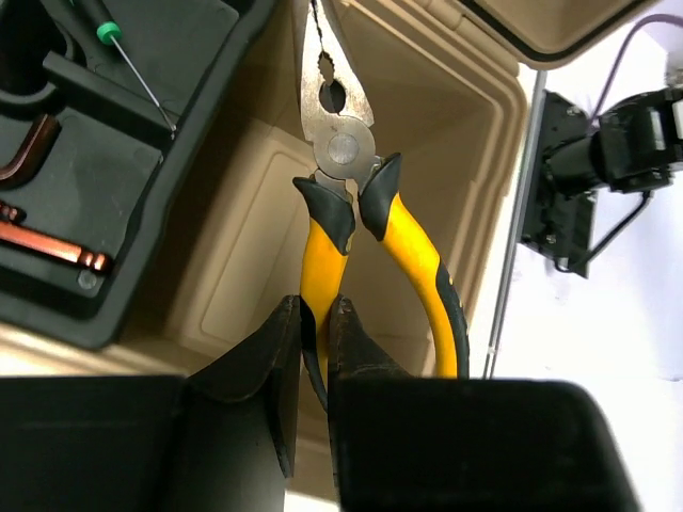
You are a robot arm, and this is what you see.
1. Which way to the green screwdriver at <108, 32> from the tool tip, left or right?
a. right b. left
b
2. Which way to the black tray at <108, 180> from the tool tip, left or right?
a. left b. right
a
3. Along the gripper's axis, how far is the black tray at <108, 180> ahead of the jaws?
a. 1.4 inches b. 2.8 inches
b
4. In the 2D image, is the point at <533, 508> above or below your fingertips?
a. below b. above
a
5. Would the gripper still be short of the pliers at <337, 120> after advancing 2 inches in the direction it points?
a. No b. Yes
a
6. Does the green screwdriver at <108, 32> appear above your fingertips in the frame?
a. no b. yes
b
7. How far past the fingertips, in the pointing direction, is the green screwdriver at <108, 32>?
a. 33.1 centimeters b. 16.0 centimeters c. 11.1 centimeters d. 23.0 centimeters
c
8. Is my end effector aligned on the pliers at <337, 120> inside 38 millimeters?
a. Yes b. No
b
